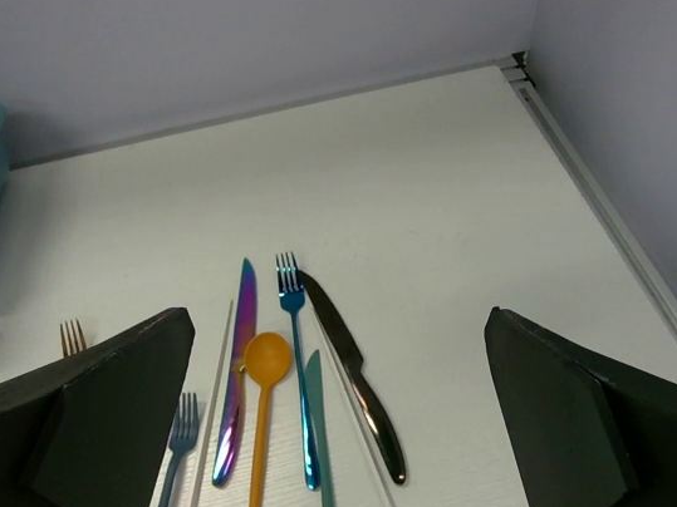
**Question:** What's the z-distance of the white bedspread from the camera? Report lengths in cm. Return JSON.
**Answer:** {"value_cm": null}

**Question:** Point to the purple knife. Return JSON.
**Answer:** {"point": [236, 378]}

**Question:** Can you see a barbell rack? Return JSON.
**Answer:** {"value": false}

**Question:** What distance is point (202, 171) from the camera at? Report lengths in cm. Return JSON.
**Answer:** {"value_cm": 59.2}

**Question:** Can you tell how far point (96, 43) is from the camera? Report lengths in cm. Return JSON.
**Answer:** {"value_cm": 56.1}

